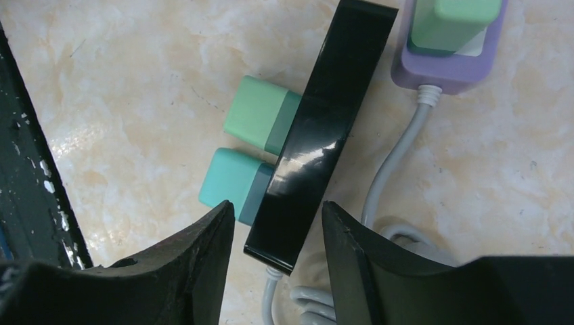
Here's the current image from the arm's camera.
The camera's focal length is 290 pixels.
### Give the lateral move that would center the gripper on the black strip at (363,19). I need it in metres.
Estimate: 0.044 metres to the right.

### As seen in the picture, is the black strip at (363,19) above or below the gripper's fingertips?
In the picture, the black strip at (363,19) is above the gripper's fingertips.

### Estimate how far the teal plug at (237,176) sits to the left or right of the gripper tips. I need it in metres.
From here, 0.028 metres to the left.

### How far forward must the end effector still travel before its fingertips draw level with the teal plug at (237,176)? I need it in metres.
Still 0.035 metres.

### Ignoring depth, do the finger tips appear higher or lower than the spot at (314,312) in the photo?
In the photo, the finger tips appear higher than the spot at (314,312).

